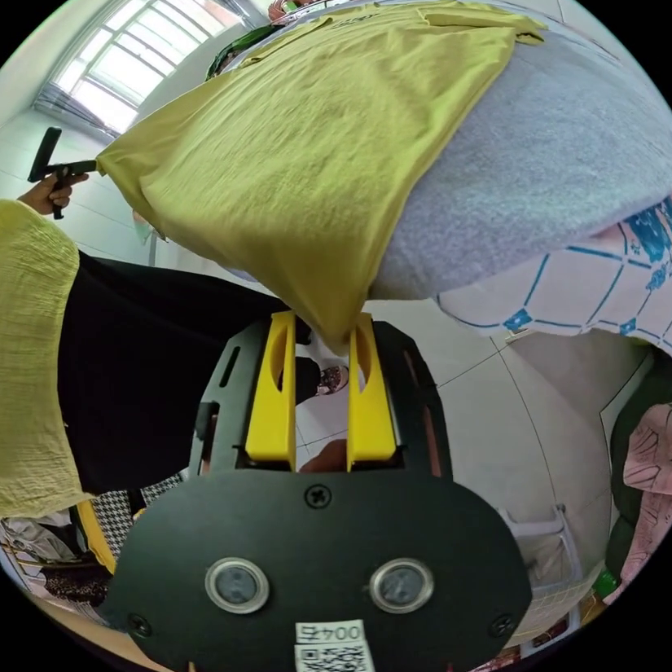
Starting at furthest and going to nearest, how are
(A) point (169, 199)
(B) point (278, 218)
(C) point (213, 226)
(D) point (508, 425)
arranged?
1. (D) point (508, 425)
2. (A) point (169, 199)
3. (C) point (213, 226)
4. (B) point (278, 218)

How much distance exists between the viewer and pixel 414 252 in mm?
97

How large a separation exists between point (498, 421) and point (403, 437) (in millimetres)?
1176

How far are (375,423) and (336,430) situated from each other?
1.308 m

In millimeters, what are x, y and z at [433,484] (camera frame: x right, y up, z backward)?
(25, -38, -49)

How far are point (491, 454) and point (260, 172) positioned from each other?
129.6cm

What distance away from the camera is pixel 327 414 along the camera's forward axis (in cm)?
130.6

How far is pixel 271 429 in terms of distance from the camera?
0.066 metres

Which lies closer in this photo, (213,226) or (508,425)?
(213,226)

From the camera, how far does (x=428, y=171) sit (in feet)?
0.290

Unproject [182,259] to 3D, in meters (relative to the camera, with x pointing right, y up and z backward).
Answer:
(-1.667, 0.815, -2.033)

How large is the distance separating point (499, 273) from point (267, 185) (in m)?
0.150

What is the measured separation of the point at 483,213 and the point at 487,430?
3.827ft

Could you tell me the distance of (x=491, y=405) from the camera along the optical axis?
911mm

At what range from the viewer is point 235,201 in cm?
14.5

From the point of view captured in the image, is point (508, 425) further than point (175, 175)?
Yes

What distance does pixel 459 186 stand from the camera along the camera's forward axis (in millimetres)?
83

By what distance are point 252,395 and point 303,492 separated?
39 mm

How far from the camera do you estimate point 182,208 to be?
20.0 cm

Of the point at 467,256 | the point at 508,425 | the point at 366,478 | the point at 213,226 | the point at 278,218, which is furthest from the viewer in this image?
the point at 508,425

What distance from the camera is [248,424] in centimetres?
6.7

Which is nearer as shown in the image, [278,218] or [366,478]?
[366,478]

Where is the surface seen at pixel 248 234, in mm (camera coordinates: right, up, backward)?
(-59, 68, -136)
